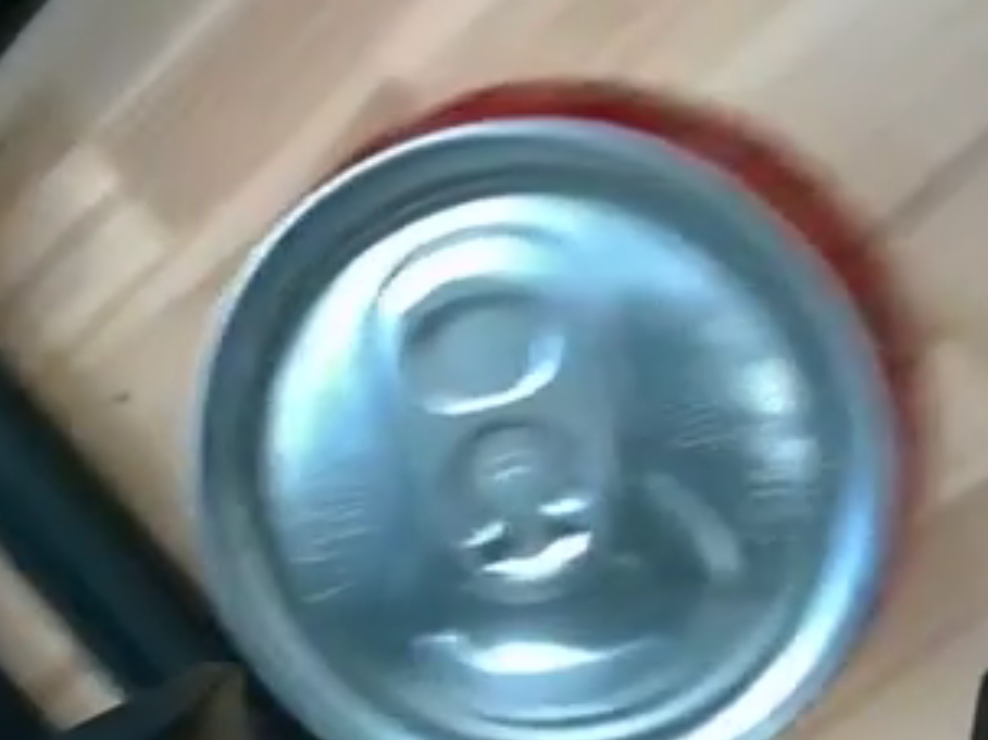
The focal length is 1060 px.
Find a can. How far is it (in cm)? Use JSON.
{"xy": [549, 418], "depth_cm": 18.4}
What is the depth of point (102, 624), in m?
0.209
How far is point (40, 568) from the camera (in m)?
0.208
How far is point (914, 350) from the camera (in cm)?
18.0
